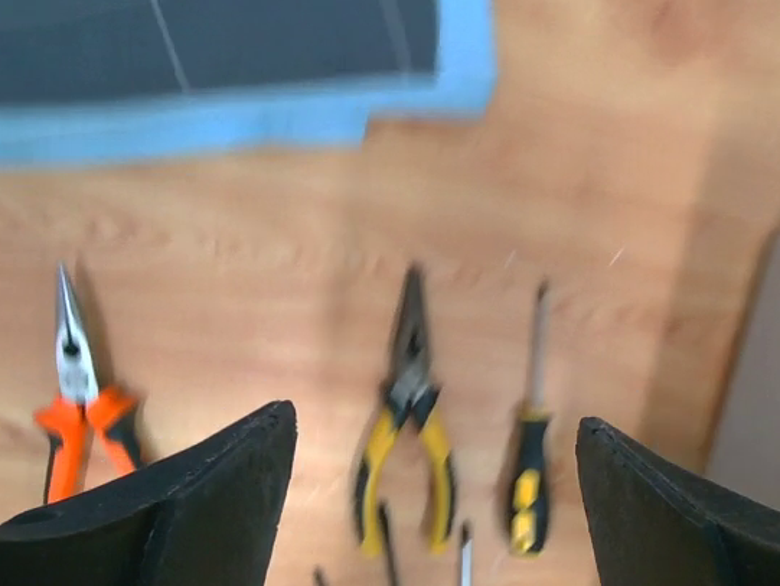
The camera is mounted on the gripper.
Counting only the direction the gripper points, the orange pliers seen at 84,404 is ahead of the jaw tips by 2.9 in.
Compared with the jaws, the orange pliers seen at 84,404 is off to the left.
